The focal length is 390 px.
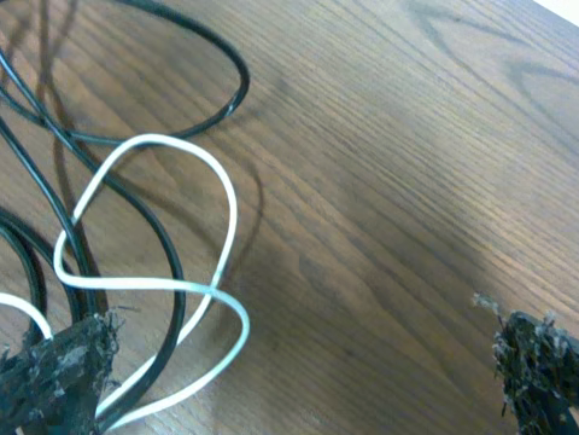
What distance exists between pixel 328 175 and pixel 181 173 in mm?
88

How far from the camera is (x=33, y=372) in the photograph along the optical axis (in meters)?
0.069

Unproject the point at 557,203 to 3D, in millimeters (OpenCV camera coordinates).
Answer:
(187, -10, 268)

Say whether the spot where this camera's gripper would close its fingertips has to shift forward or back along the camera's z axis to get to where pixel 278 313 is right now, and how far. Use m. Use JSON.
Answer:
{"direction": "forward", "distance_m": 0.108}

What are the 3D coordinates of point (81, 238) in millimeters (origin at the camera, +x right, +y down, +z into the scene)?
(-107, 11, 202)

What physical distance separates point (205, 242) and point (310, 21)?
7.68 inches

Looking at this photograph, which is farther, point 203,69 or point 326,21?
point 326,21

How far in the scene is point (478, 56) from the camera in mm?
317

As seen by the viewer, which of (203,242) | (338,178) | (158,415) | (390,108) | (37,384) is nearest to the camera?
(37,384)

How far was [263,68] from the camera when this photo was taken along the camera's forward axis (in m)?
0.271

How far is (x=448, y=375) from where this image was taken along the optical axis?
205mm

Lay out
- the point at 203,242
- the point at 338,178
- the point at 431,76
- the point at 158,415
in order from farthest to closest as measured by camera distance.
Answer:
the point at 431,76 → the point at 338,178 → the point at 203,242 → the point at 158,415

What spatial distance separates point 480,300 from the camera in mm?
227

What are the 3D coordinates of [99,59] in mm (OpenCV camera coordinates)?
(-121, -100, 249)

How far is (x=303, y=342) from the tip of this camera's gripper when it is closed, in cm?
10.9

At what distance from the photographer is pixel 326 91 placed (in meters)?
0.272

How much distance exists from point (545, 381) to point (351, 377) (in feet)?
0.434

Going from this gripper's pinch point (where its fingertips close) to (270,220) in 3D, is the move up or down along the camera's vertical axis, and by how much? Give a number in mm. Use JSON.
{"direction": "up", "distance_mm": 33}

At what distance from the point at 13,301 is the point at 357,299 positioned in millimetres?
169

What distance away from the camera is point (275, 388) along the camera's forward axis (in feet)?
0.618

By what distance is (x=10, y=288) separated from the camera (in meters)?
0.186

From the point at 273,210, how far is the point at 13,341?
0.457 feet

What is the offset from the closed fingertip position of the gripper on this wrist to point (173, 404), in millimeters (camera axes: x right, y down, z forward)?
(-54, 50, 83)

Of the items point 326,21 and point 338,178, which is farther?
point 326,21

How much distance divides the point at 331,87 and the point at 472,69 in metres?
0.125

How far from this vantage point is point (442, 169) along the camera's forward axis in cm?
26.1

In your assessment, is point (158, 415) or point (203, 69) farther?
point (203, 69)
